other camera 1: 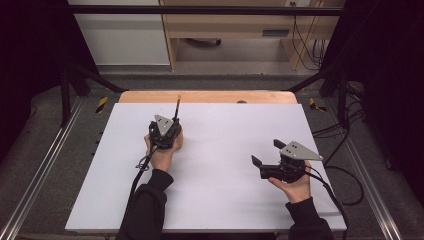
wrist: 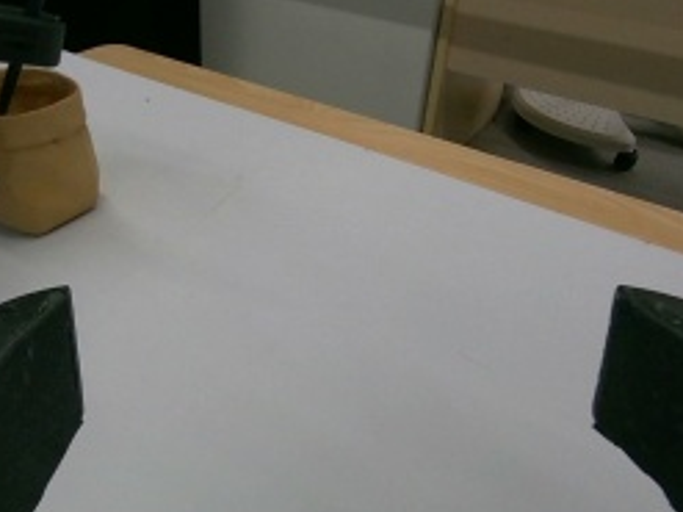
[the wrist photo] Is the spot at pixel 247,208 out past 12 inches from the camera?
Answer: yes
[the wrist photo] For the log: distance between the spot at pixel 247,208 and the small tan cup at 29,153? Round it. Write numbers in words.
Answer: five inches
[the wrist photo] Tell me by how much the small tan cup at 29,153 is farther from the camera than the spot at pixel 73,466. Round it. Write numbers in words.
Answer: four inches
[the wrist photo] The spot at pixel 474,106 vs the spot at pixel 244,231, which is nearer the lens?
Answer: the spot at pixel 244,231
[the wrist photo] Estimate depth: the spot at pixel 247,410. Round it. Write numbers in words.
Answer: ten inches
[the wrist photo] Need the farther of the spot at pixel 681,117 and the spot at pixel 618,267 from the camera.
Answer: the spot at pixel 681,117
